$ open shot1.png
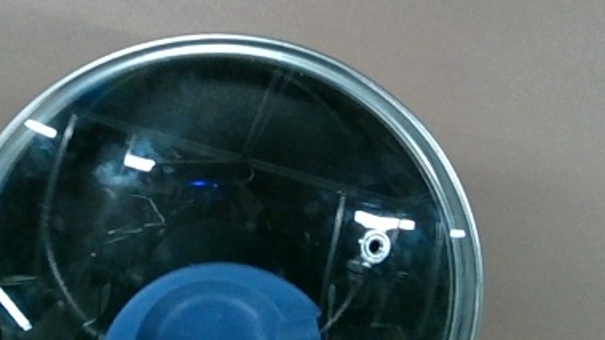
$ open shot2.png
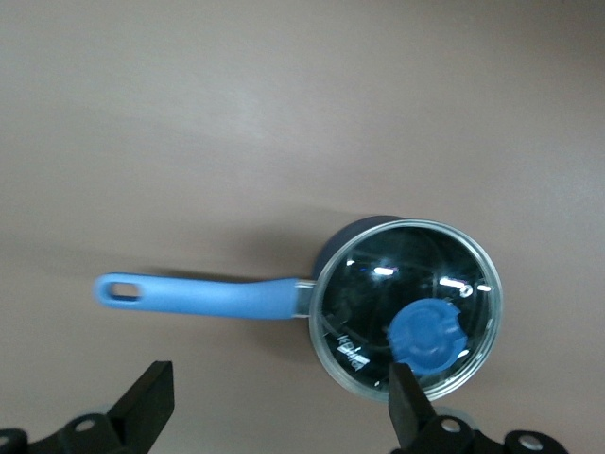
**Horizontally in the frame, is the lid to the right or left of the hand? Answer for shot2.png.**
right

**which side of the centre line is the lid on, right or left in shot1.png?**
left

